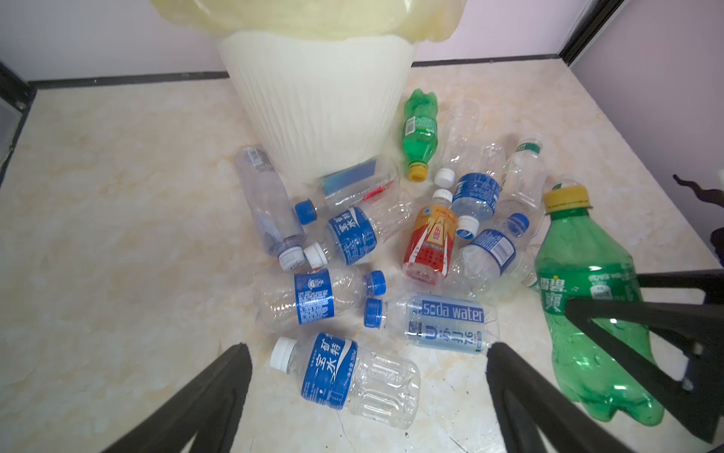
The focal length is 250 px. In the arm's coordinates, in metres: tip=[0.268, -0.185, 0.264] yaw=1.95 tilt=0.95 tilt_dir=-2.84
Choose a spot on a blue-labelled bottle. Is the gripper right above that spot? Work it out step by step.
Blue-labelled bottle: at (344, 373)
Where the gripper would land: (345, 359)
Error right in the picture: about -0.001 m
Error up in the picture: about -0.011 m
Picture right, in the arm's axes = (cos(yaw), sin(yaw)) = (cos(1.95), sin(1.95)) = (-0.370, 0.929)
Picture up, in the arm's axes = (-sin(yaw), cos(yaw)) = (-0.929, -0.370)
Move = error right * picture right + error up * picture up = -0.001 * (-0.370, 0.929) + (-0.011) * (-0.929, -0.370) = (0.011, 0.003) m
New position = tip + move = (0.268, -0.185) + (0.011, 0.003) = (0.279, -0.182) m
Distance to move = sqrt(0.011^2 + 0.003^2) = 0.011 m
Lined up (within 0.02 m)? 0.011 < 0.02, so yes
